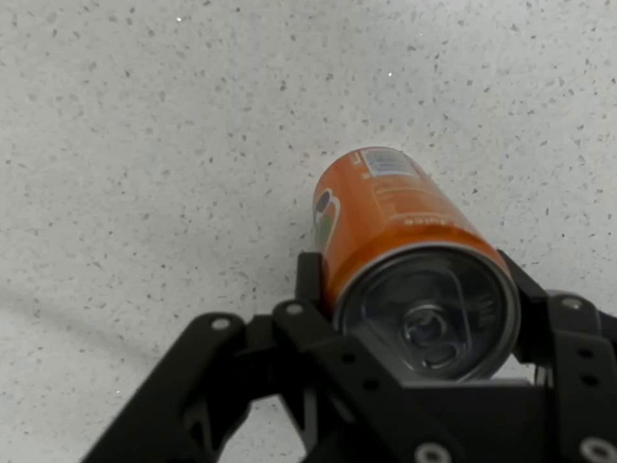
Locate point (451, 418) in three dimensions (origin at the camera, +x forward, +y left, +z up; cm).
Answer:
(8.6, -2.6, -3.4)

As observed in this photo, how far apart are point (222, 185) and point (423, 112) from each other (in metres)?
0.098

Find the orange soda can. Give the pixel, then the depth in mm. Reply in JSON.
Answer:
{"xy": [389, 205], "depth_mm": 148}

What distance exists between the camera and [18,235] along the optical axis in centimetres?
22.6

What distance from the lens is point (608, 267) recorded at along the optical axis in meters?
0.245

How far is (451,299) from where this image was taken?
0.137m

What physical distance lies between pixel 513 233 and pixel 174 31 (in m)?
0.184

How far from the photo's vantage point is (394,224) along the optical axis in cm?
13.6

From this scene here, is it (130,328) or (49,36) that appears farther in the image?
(130,328)

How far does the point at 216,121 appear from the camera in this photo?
208 millimetres

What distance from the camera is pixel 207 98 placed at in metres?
0.204

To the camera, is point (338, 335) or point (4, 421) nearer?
point (338, 335)

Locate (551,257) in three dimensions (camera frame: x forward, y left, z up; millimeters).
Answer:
(241, -126, -13)

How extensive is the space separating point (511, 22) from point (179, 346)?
18.4 cm

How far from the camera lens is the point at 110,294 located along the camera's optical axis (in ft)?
0.791

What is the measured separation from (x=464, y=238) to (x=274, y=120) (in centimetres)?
11.0

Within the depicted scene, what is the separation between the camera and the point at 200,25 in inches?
7.59
